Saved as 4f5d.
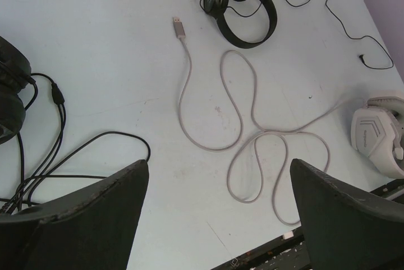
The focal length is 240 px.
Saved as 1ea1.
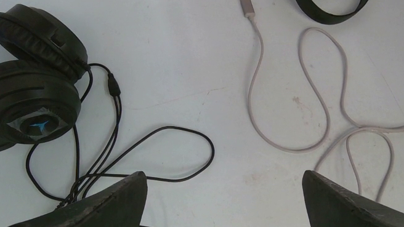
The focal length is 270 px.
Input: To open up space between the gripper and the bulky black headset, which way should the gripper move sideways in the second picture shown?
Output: right
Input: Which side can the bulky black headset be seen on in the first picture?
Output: left
